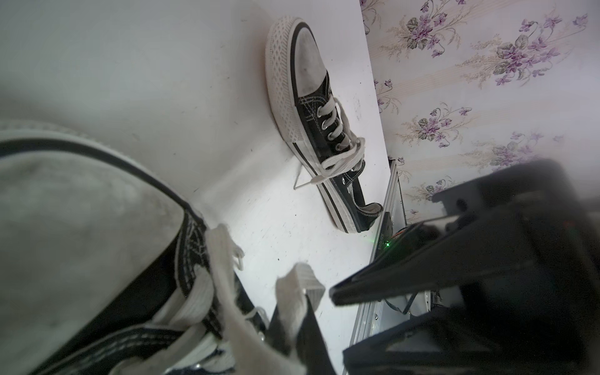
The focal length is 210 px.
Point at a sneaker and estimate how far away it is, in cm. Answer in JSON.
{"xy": [311, 119], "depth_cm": 18.6}
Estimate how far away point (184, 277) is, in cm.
8.2
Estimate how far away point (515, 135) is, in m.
0.533
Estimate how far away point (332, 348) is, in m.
0.276
